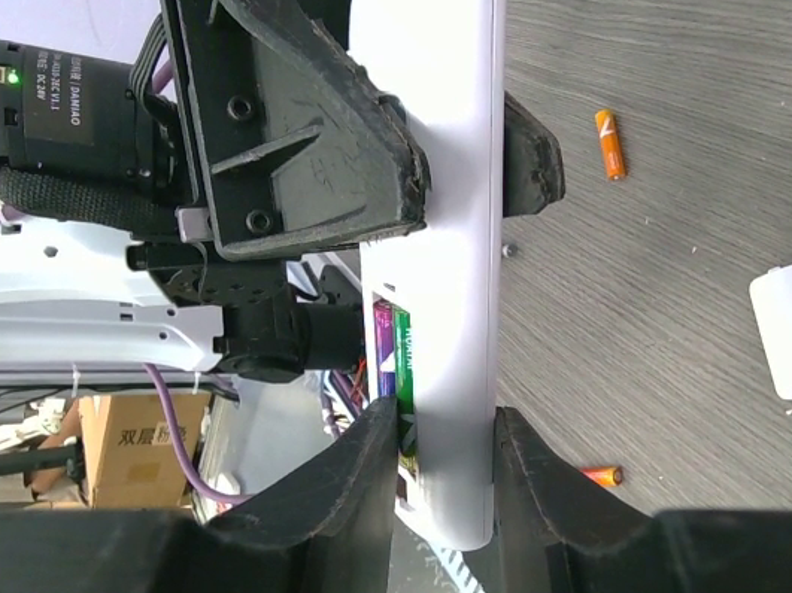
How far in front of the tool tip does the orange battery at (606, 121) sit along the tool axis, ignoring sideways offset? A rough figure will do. about 24 cm
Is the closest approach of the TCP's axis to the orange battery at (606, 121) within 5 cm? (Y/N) N
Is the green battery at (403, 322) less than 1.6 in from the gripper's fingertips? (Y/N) Y
